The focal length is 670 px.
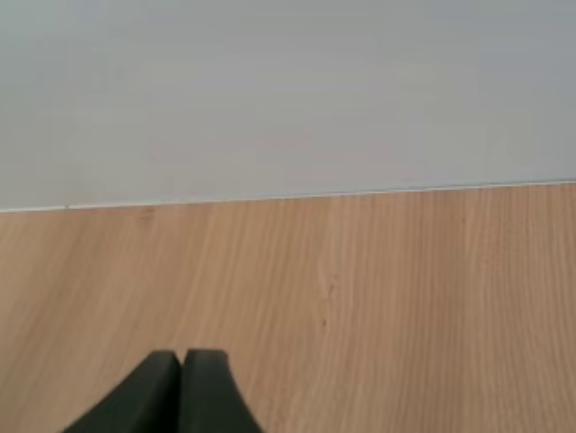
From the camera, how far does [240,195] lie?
44.7cm

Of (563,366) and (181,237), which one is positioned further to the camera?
(181,237)

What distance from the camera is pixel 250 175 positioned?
1.414ft

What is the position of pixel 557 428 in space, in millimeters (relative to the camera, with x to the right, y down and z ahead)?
(117, 92, 296)

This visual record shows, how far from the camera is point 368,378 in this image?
336 millimetres

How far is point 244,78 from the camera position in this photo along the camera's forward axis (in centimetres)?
37.2

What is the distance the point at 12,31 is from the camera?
375 millimetres

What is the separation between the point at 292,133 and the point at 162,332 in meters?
0.139

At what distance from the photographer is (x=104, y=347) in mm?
393

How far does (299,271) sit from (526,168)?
14.3 cm

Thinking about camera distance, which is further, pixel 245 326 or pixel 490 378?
pixel 245 326

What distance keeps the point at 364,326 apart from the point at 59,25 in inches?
9.30

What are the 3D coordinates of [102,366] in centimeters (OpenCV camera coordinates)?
(-10.7, 8.6, 38.3)

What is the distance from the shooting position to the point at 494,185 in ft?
1.312

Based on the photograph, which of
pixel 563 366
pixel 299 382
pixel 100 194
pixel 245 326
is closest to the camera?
pixel 563 366

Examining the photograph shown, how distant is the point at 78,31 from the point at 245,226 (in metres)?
0.156

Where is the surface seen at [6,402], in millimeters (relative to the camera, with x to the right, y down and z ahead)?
(-164, 108, 383)

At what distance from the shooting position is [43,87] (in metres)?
0.404

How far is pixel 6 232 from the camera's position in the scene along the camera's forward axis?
0.494 meters

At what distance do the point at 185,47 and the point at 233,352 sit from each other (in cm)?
16.9

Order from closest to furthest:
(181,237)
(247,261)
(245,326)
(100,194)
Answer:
(245,326) < (247,261) < (181,237) < (100,194)

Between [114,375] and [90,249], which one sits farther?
[90,249]

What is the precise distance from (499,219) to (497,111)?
0.063m
